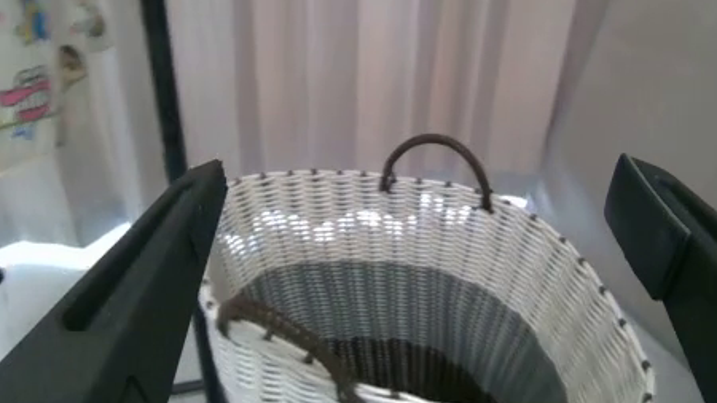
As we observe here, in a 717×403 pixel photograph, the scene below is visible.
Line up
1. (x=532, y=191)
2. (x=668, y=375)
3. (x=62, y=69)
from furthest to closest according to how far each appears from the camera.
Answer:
(x=532, y=191) > (x=668, y=375) > (x=62, y=69)

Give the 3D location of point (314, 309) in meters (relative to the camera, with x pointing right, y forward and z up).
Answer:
(-0.066, 0.800, -0.165)

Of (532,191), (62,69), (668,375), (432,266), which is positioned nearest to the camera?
(62,69)

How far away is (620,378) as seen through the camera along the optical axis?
47.3cm

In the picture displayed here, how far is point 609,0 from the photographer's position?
120.0 centimetres

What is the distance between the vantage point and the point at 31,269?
1.117 m

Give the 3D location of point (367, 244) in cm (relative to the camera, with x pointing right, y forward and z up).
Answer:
(1.4, 75.7, -6.1)

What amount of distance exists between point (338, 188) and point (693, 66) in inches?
31.91

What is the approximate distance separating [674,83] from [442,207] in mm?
702

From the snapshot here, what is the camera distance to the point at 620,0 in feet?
3.835

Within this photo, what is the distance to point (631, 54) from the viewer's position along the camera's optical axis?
3.754 feet

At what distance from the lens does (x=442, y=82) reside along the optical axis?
1237 millimetres

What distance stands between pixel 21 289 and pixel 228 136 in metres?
0.524

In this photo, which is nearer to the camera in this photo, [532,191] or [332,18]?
[332,18]

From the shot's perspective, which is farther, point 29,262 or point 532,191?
point 532,191

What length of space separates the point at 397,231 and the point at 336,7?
1.880 feet

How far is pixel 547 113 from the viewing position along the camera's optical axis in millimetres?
1343

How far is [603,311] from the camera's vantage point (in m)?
0.513

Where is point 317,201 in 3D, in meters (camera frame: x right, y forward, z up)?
(-0.056, 0.730, 0.001)

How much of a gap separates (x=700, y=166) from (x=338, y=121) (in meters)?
0.780

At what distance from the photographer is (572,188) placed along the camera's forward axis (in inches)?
52.00

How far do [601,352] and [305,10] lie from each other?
0.857 metres

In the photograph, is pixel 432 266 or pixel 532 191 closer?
pixel 432 266
